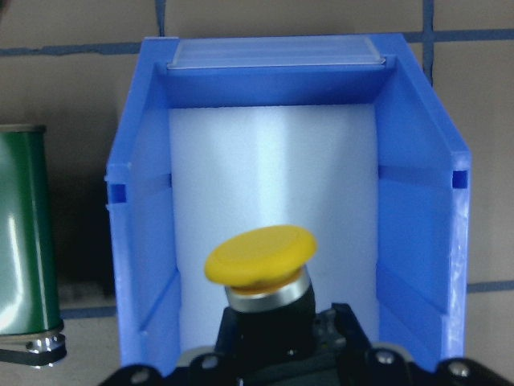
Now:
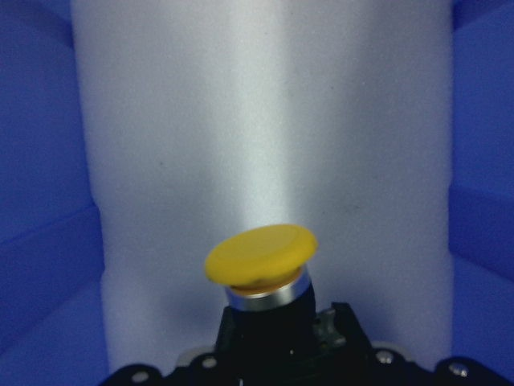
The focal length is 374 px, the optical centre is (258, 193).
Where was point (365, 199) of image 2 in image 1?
[329, 269]
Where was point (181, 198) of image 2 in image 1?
hidden
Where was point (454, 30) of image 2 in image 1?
[379, 179]
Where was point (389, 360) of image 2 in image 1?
on the gripper
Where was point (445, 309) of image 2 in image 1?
[375, 332]
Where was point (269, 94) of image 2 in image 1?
[277, 212]
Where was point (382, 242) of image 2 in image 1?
[339, 293]
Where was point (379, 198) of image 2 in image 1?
[337, 269]
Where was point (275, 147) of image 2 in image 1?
hidden
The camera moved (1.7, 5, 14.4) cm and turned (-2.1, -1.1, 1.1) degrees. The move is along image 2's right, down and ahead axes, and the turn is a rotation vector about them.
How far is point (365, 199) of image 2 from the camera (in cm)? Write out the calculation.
Match in image 1: (329, 269)
Lens distortion: small
With the camera's turn undone = (329, 269) rotated by (2.1, 1.1, -1.1) degrees = (337, 254)
Parallax in y = 254 - 199 = 55 px
Pixels from centre = 254 - 193 = 61 px
Depth = (focal length · move down - pixels from centre · move ahead) / parallax = (374 · 5 - 61 · 14.4) / 55 = (1870 - 878.4) / 55 = 991.6 / 55 = 18.0 cm
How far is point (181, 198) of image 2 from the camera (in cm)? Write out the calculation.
Match in image 1: hidden, so can't triangulate
Estimated depth ≈ 18.0 cm
